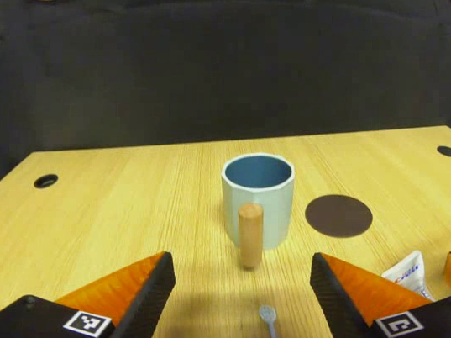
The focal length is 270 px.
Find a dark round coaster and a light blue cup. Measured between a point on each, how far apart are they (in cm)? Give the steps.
Dark round coaster: pixel (336, 213), depth ≈ 31.2 cm
Light blue cup: pixel (258, 173), depth ≈ 30.4 cm
Gap in the image plane ≈ 11.9 cm
Depth gap = 31.2 − 30.4 = 0.8 cm
Distance = √(gap in the image plane² + depth gap²) = √(11.9² + 0.8²) = 11.9 cm
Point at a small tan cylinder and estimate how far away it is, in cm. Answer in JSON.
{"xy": [250, 213], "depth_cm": 21.4}
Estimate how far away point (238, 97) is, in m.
0.521
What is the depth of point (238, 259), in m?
0.261
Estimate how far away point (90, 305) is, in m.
0.079
